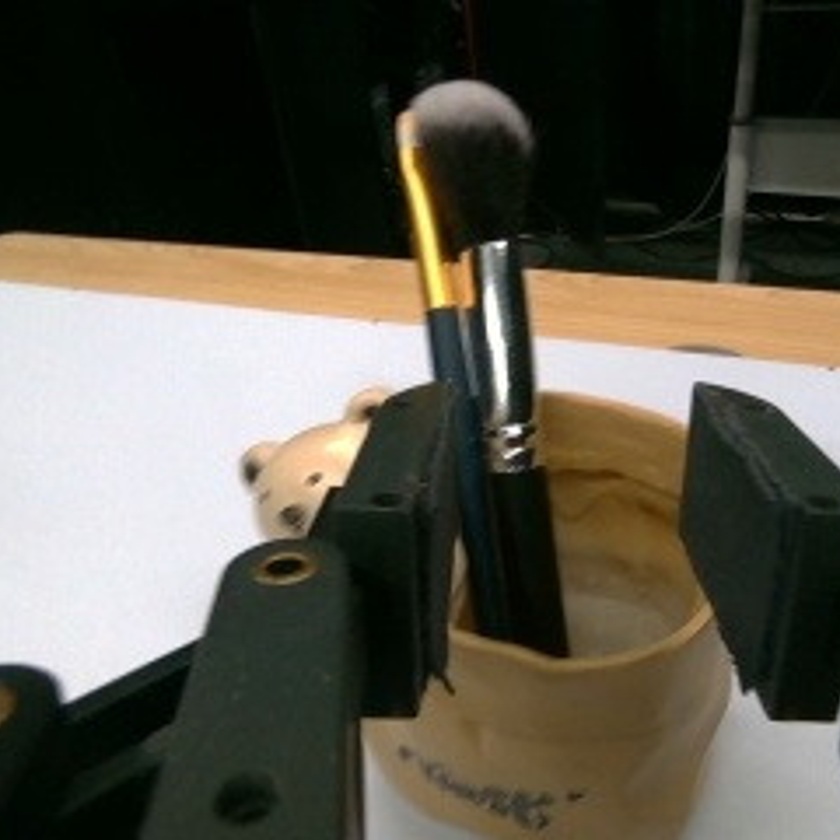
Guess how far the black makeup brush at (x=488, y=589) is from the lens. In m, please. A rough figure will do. About 0.15 m.
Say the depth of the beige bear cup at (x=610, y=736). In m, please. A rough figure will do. About 0.12 m.
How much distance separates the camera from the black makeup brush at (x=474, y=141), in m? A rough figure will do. About 0.15 m.
